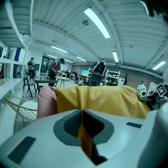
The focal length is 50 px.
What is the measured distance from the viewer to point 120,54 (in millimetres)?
2233

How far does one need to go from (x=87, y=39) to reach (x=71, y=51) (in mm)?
2205

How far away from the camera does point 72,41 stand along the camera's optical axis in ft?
7.723

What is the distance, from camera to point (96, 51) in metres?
3.077

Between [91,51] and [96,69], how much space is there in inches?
101.20

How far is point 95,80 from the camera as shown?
1.395 metres

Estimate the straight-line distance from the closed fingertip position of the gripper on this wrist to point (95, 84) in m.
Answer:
1.344

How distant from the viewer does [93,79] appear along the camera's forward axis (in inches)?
54.97

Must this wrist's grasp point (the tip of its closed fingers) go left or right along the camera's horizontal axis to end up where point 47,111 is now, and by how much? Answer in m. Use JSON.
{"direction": "left", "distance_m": 0.140}

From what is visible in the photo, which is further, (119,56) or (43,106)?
(119,56)

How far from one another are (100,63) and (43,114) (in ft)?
4.914

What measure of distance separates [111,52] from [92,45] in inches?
52.36

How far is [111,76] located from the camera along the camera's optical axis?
12.190 feet

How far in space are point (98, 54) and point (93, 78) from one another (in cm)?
304.4

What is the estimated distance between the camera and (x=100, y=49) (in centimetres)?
277.4

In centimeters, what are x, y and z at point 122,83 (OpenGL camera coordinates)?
(277.0, 1.8, -309.6)

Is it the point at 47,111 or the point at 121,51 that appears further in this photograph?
the point at 121,51

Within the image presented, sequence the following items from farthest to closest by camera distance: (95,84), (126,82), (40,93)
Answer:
(126,82), (95,84), (40,93)

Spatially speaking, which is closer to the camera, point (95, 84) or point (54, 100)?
point (54, 100)

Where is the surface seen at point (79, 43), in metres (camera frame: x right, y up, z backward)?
(-0.216, 2.258, -2.323)

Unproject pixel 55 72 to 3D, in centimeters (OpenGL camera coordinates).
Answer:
(-109.2, 43.9, -169.1)

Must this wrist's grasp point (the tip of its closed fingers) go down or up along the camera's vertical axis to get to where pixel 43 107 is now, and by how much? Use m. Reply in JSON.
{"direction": "down", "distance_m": 0.037}

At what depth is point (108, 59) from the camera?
3640mm

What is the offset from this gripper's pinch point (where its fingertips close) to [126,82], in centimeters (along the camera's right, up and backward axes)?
(195.2, 12.7, -182.0)

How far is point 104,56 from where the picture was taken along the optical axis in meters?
3.475

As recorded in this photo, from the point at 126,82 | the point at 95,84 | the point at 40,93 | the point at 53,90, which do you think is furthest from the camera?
the point at 126,82

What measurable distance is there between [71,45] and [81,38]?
3.330ft
